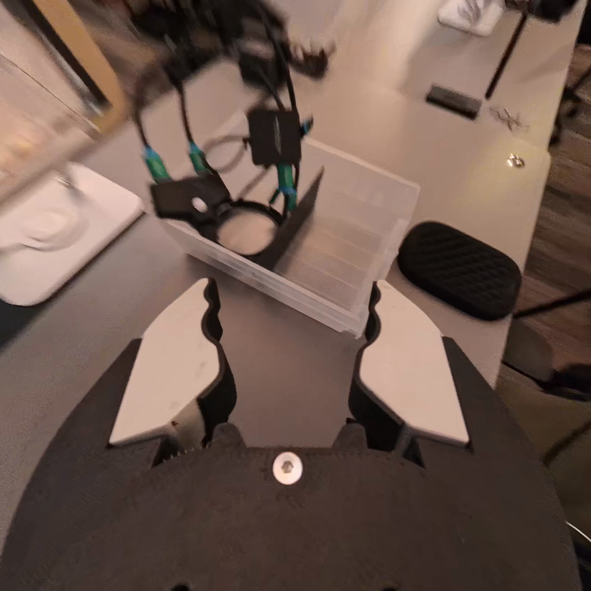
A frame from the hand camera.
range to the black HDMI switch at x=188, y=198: 30cm
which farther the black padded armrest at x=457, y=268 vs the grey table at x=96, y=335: The black padded armrest
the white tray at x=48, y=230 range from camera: 37cm
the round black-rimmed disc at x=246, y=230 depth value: 41cm
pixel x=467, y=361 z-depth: 8cm
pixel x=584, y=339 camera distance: 114cm
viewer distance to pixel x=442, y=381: 7cm
